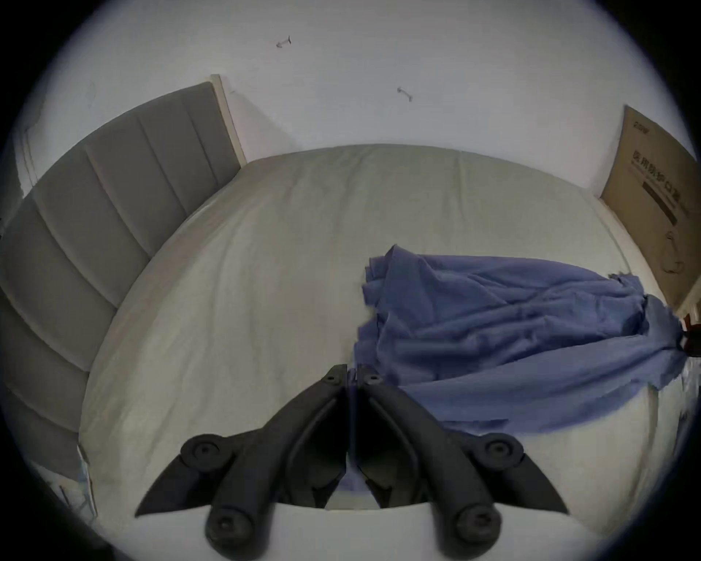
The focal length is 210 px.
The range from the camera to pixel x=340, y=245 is 26.5 cm.
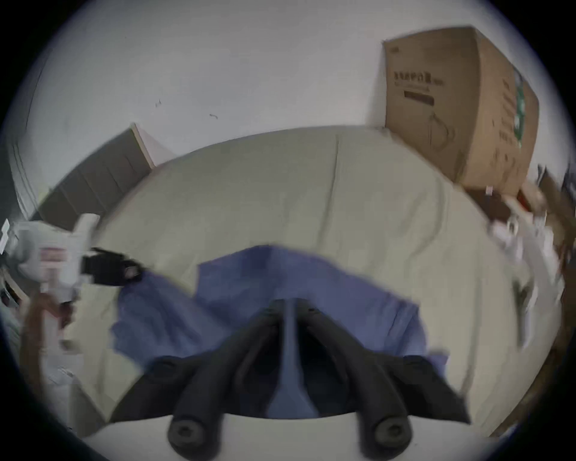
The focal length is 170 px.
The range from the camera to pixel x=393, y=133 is 63.2 cm.
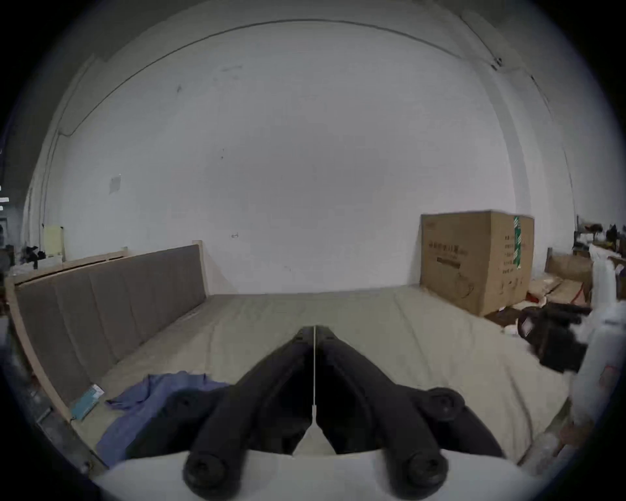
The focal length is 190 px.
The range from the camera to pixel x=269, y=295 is 113.7 cm.
